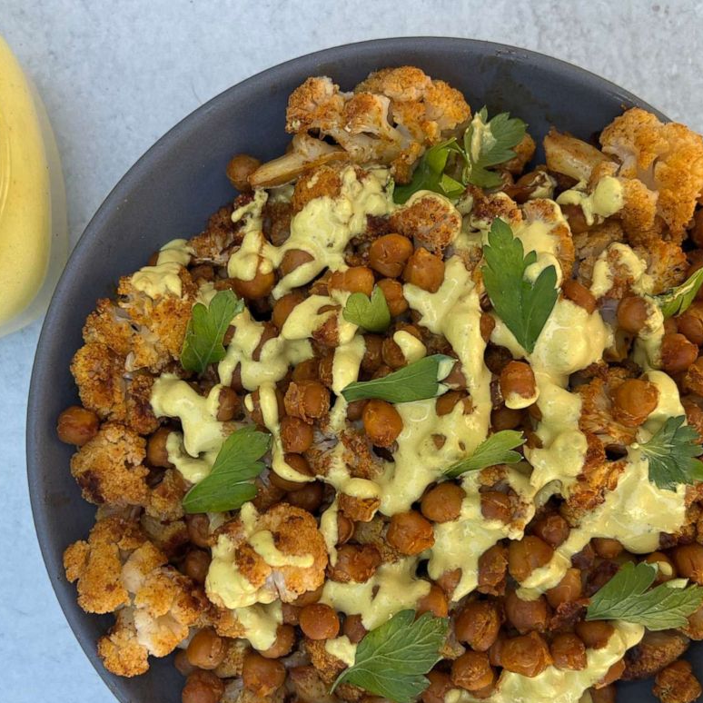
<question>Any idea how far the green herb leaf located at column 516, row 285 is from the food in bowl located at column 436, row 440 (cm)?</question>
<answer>~4.3 centimetres</answer>
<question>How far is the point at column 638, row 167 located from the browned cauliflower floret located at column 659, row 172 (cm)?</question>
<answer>Approximately 0.6 centimetres.</answer>
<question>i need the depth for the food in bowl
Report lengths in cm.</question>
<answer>That's 31.7 centimetres.</answer>
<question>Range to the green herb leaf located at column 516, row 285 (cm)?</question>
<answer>That's 31.1 centimetres.</answer>
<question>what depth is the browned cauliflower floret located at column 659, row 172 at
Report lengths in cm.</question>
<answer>Roughly 32.7 centimetres from the viewpoint.</answer>
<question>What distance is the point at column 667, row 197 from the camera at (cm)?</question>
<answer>32.8 centimetres or so.</answer>
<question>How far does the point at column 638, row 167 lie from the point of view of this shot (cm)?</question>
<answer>Looks like 32.8 centimetres.</answer>
